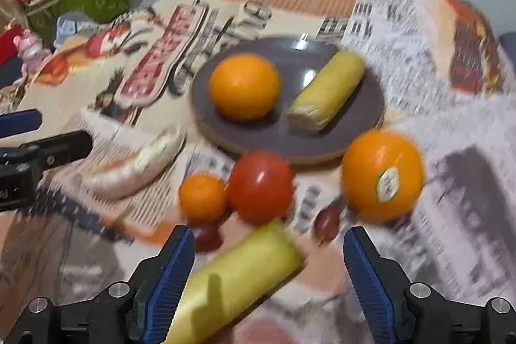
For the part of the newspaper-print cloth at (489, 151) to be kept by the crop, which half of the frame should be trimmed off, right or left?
Left
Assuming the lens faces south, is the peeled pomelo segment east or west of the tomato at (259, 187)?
East
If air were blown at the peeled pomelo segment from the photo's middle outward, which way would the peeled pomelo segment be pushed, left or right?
Left
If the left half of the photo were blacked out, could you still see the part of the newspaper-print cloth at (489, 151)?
Yes
